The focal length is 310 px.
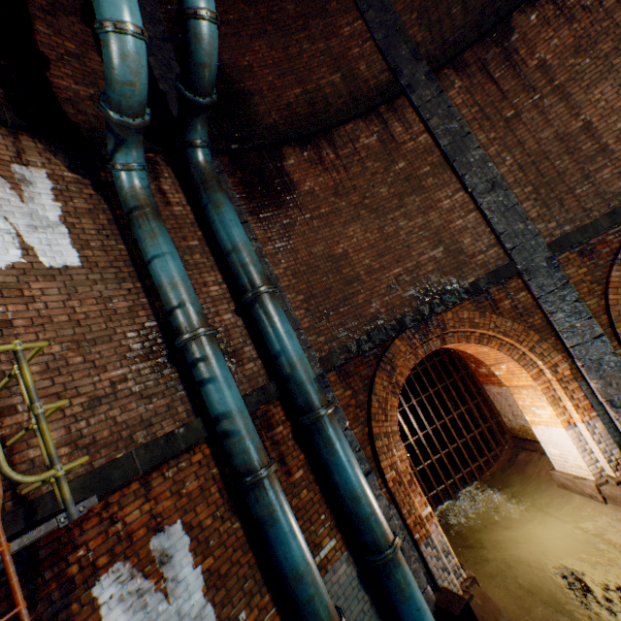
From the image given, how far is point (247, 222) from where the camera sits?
6.06 m

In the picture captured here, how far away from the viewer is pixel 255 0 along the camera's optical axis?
23.8 ft

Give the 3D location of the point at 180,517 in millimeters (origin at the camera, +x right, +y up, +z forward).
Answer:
(-1522, -2434, 3648)

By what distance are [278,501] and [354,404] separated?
232 centimetres

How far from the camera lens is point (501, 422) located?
9.02 meters

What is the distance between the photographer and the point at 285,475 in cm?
471

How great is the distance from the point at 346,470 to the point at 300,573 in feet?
4.48

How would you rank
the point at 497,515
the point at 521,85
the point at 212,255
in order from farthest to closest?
the point at 497,515, the point at 521,85, the point at 212,255

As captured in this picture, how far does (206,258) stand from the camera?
5.50m

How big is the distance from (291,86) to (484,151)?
15.7 feet

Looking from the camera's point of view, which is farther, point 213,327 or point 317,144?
point 317,144

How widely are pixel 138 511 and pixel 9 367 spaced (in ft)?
6.60

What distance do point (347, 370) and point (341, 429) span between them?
132 centimetres

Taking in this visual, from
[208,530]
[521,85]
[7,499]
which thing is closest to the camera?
[7,499]

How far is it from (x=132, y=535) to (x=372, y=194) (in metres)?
7.18

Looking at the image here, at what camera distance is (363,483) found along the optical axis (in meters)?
4.67

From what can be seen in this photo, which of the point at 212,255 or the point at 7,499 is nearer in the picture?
the point at 7,499

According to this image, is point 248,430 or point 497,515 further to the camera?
point 497,515

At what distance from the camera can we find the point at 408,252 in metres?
6.94

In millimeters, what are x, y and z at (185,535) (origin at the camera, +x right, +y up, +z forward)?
(-1447, -2607, 3604)

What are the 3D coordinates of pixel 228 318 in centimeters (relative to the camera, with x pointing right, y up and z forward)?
(-139, -14, 526)

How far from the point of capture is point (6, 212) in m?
3.79

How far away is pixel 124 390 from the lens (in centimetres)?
384
